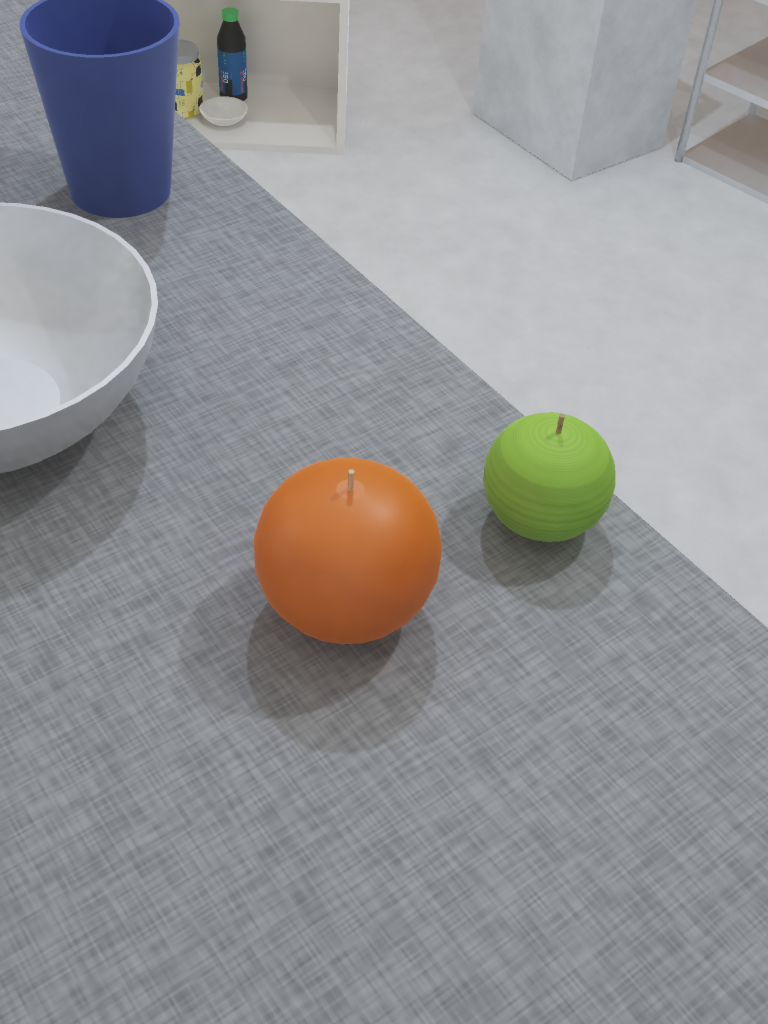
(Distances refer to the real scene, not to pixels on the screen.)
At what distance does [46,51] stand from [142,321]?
0.180 m

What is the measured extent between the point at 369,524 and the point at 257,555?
5.3cm

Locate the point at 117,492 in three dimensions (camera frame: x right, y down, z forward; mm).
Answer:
(-130, -10, 586)

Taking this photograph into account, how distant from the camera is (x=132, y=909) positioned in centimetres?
44.0

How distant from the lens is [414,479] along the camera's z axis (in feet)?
1.977

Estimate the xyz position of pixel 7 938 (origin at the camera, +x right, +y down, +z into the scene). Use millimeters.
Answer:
(-135, 153, 430)

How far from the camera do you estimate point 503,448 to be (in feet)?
1.810

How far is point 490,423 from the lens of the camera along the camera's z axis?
0.635 m

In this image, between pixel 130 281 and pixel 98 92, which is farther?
pixel 98 92

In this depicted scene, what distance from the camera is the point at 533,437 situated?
546 millimetres

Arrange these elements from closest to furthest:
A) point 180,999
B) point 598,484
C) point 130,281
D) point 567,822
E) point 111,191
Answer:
point 180,999 < point 567,822 < point 598,484 < point 130,281 < point 111,191

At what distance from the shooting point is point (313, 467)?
1.662ft

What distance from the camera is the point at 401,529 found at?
0.486 m

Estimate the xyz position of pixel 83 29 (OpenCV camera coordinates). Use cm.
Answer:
(-18.3, -29.4, 73.0)

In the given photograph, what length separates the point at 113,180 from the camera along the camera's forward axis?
2.384 ft

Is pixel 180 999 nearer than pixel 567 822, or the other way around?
pixel 180 999

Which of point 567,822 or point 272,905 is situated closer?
point 272,905

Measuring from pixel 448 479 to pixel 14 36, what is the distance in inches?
21.98

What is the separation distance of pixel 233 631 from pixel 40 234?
26.0 centimetres

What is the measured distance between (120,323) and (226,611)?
183 mm

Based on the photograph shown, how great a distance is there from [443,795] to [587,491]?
15.3cm

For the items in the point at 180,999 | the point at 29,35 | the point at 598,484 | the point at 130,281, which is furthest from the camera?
the point at 29,35

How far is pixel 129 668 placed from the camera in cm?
51.4
